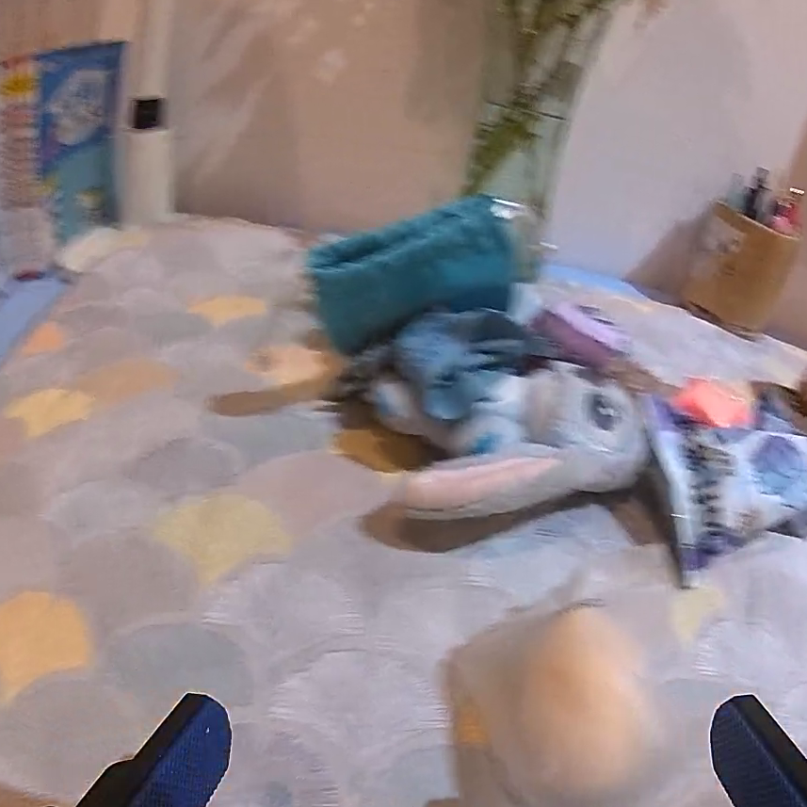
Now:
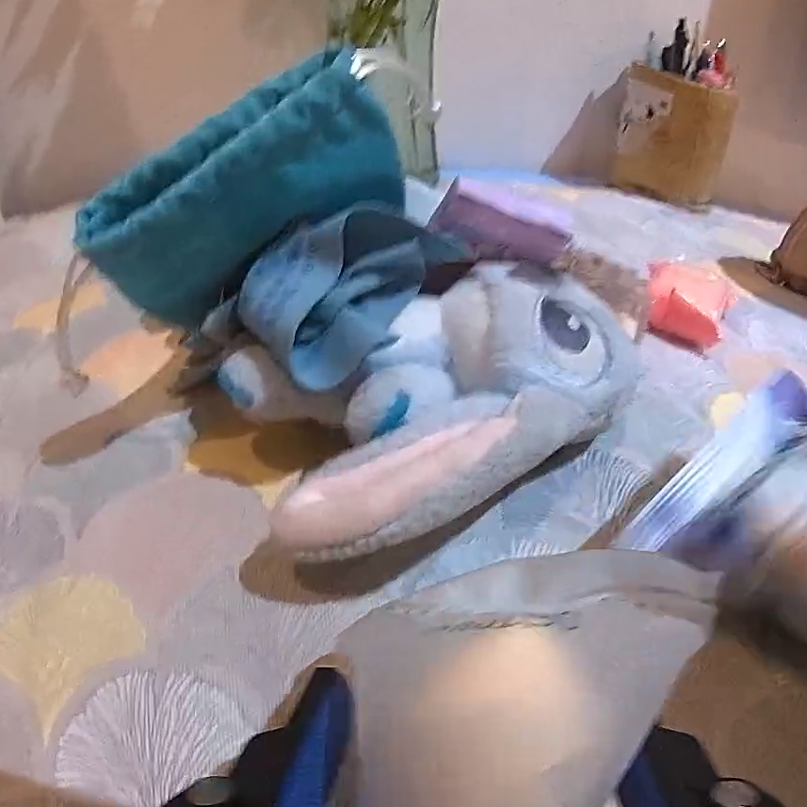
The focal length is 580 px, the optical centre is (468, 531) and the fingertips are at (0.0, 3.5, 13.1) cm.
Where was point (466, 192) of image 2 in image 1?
[557, 313]
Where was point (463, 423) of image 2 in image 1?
[528, 457]
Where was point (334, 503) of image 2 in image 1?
[442, 485]
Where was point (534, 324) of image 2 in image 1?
[581, 407]
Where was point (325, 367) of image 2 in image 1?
[446, 406]
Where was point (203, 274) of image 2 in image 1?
[370, 318]
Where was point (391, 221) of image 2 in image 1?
[504, 322]
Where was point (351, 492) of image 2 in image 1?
[454, 481]
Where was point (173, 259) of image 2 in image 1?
[358, 301]
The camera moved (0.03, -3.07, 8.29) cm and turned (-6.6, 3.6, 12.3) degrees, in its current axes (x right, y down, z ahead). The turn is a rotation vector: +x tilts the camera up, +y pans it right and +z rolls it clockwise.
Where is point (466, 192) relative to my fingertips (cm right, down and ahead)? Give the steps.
Same point in image 1: (557, 313)
Lens distortion: too large to triangulate
Depth by eye ~ 14.8 cm
Right of the camera ~ -0.1 cm
Down from the camera ~ -9.9 cm
Offset = (right, down, depth) - fingertips = (-0.1, -9.9, 14.8) - (0.0, 3.5, 13.1) = (-0.1, -13.4, 1.7) cm
Would closing now pinch that exact spot? no
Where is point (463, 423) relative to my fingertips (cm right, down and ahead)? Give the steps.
Same point in image 1: (528, 457)
Lens distortion: small
With the camera's turn undone = (528, 457) rotated by (6.6, -3.6, -12.3) degrees = (468, 381)
Parallax in y = 381 - 423 = -42 px
Pixels from centre = 381 - 531 = -150 px
Depth = (focal length * move down - pixels from centre * move ahead) / parallax = (580 * (-3.07) - (-150) * 8.29) / (-42) = (-1780.6 - (-1243.5)) / (-42) = -537.1 / (-42) = 12.8 cm
Right of the camera = (x - centre x) * depth / focal length = (463 - 468) * 12.8 / 580 = -0.1 cm
Down from the camera = (y - centre y) * depth / focal length = (423 - 531) * 12.8 / 580 = -2.4 cm
Offset = (right, down, depth) - fingertips = (-0.1, -2.4, 12.8) - (0.0, 3.5, 13.1) = (-0.1, -5.9, -0.3) cm
Would closing now pinch that exact spot? no
